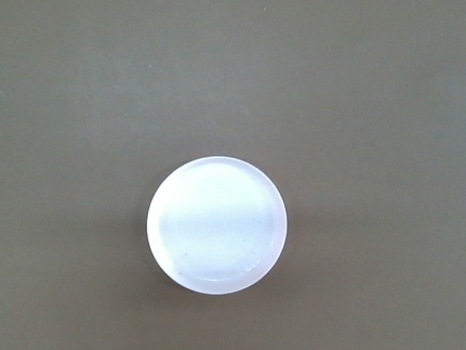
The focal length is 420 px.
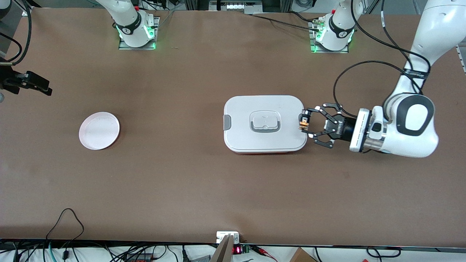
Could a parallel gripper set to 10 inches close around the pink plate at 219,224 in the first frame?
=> yes
